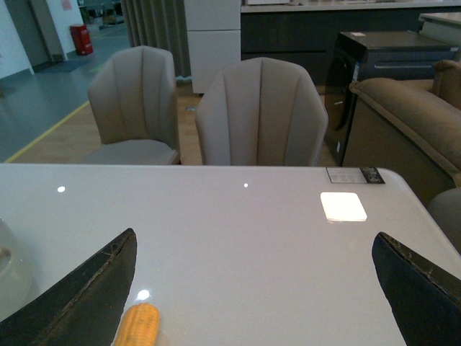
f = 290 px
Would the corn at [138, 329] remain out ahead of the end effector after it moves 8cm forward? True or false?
true

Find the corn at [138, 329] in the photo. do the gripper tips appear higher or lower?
higher

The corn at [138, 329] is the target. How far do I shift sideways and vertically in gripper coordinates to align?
128mm left and 286mm down

